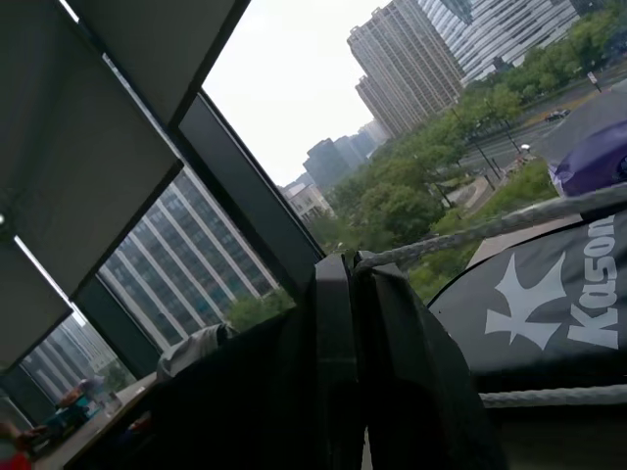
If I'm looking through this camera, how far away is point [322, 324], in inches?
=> approx. 2.8 inches
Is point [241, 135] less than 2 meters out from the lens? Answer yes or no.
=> yes
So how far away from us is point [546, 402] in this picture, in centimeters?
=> approx. 21.1 centimeters
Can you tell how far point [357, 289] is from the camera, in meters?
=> approx. 0.085 meters
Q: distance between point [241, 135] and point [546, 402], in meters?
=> approx. 1.052 meters
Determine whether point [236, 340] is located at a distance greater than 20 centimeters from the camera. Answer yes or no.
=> no
